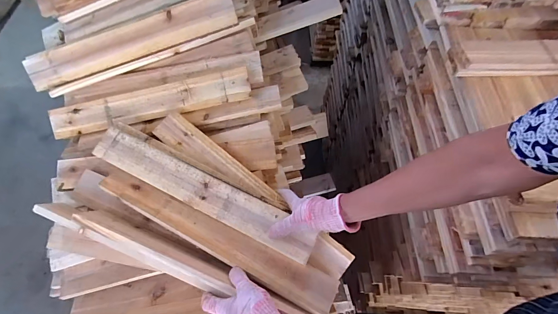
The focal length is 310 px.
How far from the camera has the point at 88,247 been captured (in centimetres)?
60.4

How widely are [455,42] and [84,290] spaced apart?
3.045ft

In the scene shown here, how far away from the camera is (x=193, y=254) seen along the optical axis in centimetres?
56.2

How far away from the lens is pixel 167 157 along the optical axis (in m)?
0.621

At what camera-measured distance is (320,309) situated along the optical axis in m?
0.498

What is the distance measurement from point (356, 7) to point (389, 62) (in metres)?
0.589

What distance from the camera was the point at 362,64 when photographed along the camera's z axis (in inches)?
52.88

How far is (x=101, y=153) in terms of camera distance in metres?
0.628

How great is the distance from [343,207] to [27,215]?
2.332m

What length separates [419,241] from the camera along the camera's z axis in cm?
77.3

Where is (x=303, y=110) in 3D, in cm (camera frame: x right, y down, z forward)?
(6.6, -13.0, 87.7)

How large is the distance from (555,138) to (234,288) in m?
0.449

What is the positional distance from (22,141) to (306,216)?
99.02 inches

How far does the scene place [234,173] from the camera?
24.95 inches

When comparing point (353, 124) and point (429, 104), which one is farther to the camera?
point (353, 124)

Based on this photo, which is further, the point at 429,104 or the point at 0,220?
the point at 0,220

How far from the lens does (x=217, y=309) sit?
482 mm

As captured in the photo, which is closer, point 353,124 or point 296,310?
point 296,310

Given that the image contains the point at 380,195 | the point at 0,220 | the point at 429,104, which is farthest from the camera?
the point at 0,220

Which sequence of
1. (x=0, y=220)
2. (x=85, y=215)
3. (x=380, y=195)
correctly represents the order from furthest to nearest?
(x=0, y=220), (x=85, y=215), (x=380, y=195)

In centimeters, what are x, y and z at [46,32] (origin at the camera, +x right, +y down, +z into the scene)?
(-56.1, -30.1, 70.9)

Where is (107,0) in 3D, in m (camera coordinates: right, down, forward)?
(-0.387, -0.350, 0.672)

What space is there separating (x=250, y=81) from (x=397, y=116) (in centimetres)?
50.3
